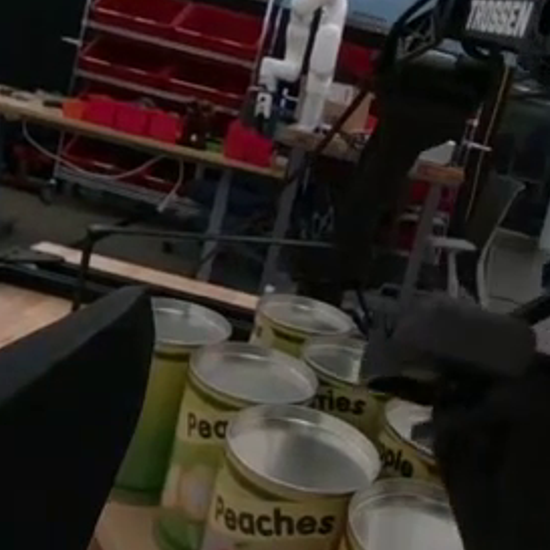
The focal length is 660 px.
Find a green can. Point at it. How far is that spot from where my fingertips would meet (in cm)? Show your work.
Where the fingertips would meet: pixel (401, 327), depth ≈ 11.0 cm
Green can: pixel (190, 327), depth ≈ 37.9 cm
Forward = object depth - fingertip depth = 37.9 - 11.0 = 26.9 cm
Right of the fingertips ≈ -9.7 cm
Down from the fingertips ≈ 4.7 cm
Distance = √(forward² + right² + down²) = √(26.9² + (-9.7)² + 4.7²) = 29.0 cm
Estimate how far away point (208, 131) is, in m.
3.494
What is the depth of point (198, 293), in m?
0.854
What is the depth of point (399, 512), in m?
0.255
